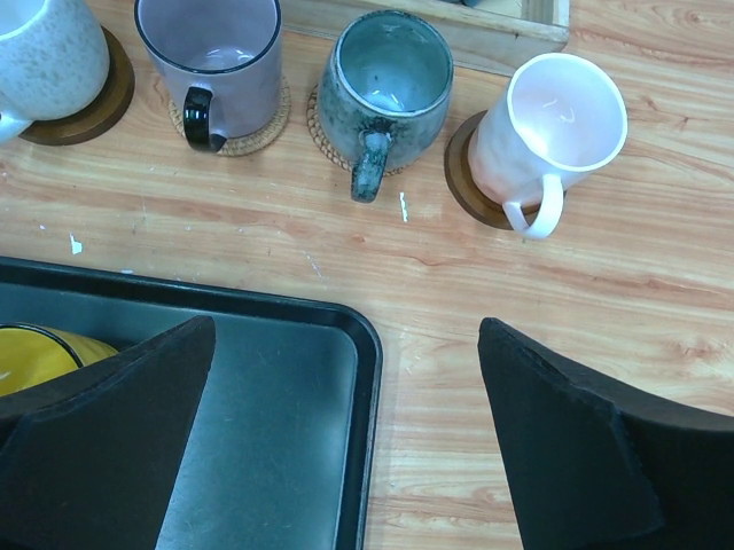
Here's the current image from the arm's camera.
* **Euclidean distance to the brown coaster located at (100, 115) from fingertips:** 306 mm
* **the black tray located at (273, 478) lateral side relative to the gripper:** Left
* **side offset from the jaws to the yellow cup located at (37, 354):** Left: 163 mm
* **the black tray located at (273, 478) offset from the fingertips along pointing direction:** 10 mm
